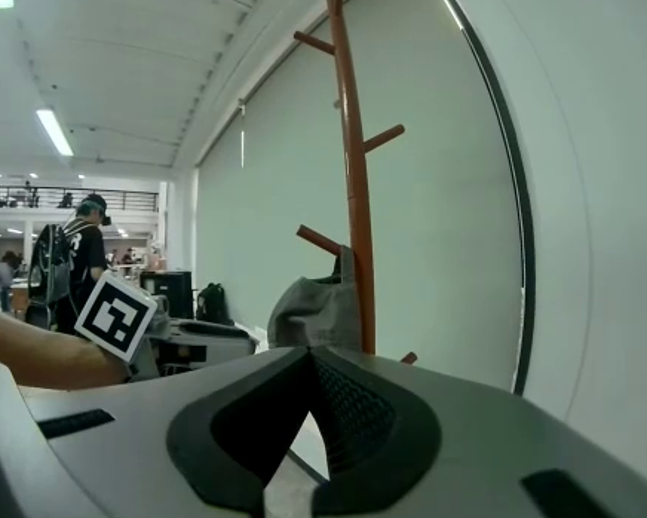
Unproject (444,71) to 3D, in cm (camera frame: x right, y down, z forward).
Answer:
(42.8, -63.3, 56.5)

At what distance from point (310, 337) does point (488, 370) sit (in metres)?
0.694

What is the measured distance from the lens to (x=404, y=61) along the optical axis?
0.651 m

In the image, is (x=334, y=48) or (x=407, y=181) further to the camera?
(x=407, y=181)

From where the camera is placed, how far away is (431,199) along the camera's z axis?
69.3cm

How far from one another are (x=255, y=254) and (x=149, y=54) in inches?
69.79

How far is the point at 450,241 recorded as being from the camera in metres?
0.669

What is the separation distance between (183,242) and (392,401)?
10.987 feet

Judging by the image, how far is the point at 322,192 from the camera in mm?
1027

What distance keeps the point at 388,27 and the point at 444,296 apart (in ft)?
3.682

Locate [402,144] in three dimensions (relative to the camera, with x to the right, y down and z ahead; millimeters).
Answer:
(294, -411, 729)

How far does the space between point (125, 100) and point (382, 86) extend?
7.547 ft

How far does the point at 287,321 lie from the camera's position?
30.1cm

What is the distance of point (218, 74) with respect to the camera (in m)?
1.361

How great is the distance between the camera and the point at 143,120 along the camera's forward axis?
67.26 inches

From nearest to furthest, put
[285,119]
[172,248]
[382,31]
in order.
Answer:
[382,31] → [285,119] → [172,248]

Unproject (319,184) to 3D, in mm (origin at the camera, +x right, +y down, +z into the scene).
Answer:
(-17, -355, 1035)

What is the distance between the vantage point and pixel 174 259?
3.055 meters

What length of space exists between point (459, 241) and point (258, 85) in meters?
1.687

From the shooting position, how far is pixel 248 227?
1563 millimetres

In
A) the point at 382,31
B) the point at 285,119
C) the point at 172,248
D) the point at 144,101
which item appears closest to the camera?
the point at 382,31

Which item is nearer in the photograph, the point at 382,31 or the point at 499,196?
the point at 499,196

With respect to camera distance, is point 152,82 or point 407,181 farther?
point 152,82
